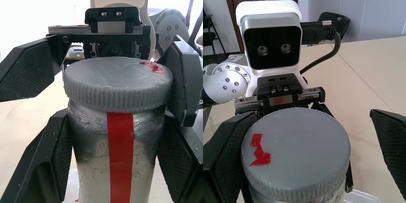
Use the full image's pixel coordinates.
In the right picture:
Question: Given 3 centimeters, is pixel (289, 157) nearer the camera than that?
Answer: no

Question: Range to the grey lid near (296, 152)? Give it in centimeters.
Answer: 6.8 centimeters

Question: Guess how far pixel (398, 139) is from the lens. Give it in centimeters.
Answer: 7.5 centimeters

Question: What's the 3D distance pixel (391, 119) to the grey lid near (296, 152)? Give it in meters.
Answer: 0.050 meters

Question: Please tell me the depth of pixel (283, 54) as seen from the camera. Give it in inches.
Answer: 5.3 inches

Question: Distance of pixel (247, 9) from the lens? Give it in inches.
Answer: 4.5 inches

